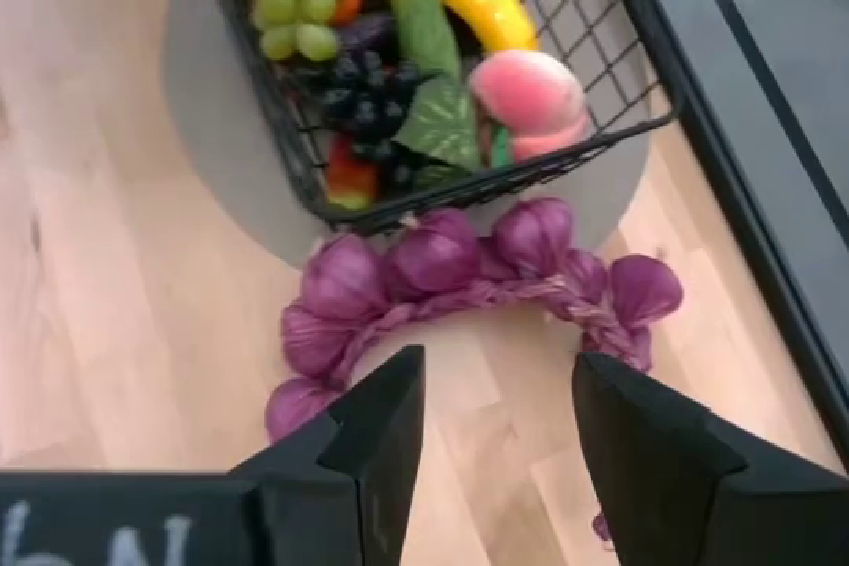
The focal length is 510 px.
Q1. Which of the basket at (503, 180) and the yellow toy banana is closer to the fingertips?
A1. basket

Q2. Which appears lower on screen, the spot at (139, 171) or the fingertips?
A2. the fingertips

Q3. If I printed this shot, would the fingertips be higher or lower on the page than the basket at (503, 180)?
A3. lower

